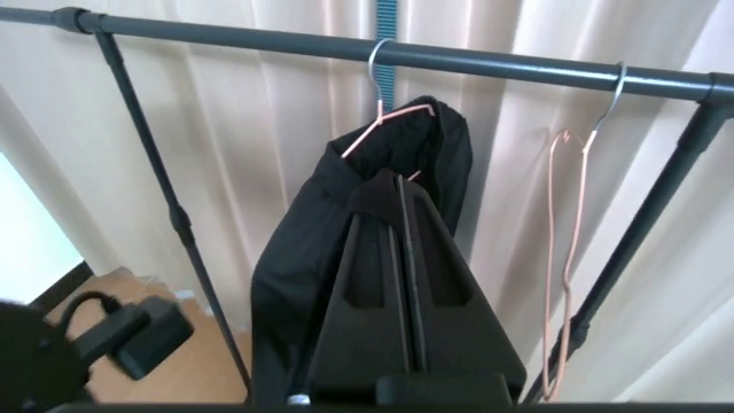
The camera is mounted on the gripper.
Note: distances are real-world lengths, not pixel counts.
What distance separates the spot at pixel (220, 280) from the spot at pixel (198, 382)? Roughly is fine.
385 mm
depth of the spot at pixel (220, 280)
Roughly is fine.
1398 mm
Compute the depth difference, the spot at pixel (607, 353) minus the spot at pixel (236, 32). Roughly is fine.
387 mm
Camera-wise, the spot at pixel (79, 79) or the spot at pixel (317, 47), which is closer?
the spot at pixel (317, 47)
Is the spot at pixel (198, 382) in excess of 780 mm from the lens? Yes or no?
yes
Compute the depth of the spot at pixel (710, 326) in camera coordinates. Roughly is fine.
696 mm
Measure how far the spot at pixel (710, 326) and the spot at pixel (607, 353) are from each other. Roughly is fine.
227 mm
